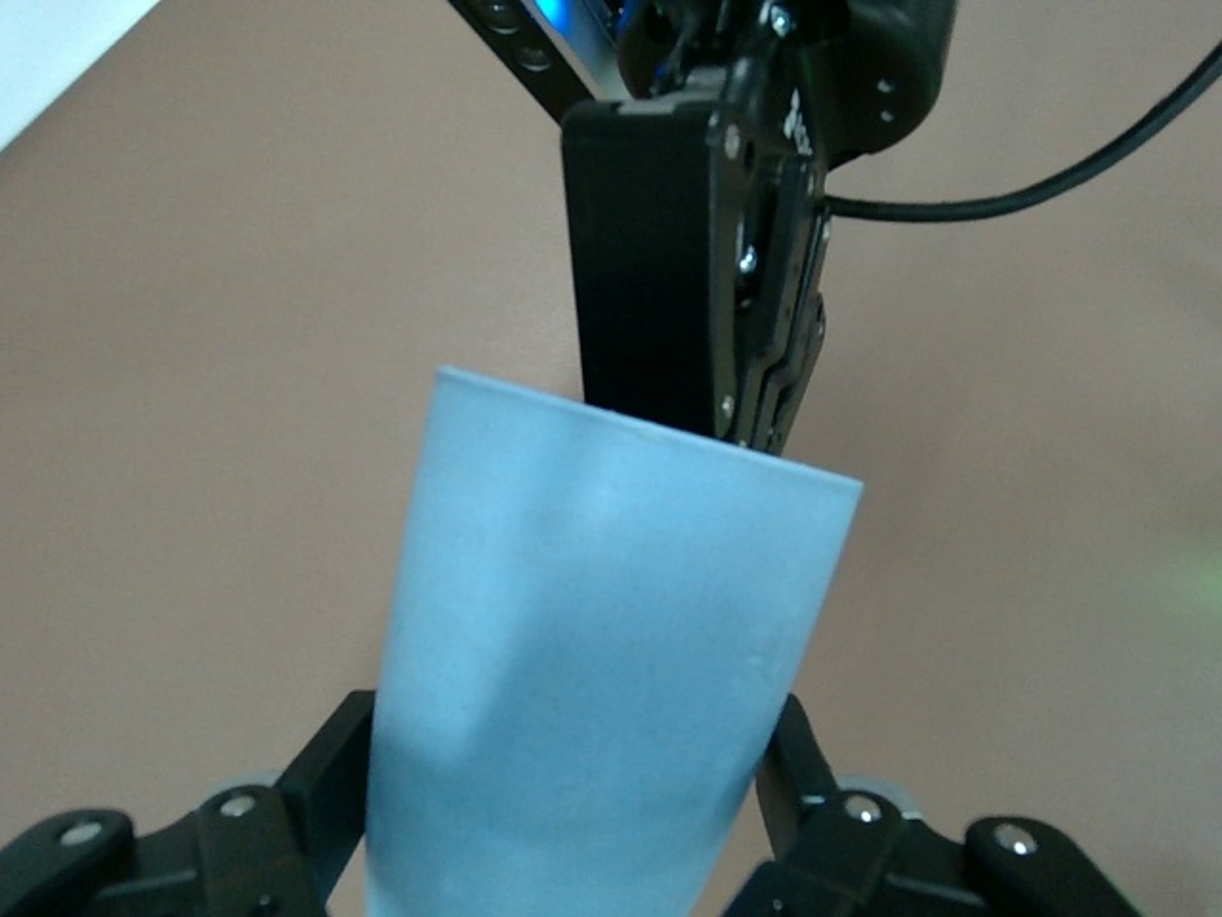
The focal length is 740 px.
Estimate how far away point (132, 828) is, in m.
0.11
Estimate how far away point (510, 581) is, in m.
0.10
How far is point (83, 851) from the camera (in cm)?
9.6
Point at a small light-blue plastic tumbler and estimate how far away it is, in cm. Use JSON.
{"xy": [613, 587], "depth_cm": 9.6}
